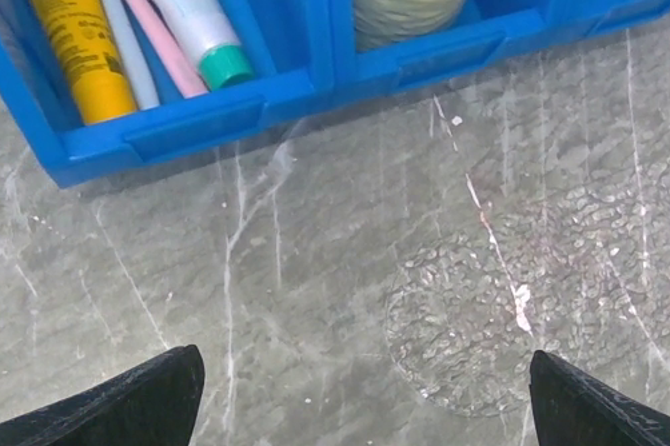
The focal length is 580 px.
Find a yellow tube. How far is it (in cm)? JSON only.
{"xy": [68, 23], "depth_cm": 30.3}
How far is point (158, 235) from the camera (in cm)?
33.2
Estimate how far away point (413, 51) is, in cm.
32.0
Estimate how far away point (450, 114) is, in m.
0.390
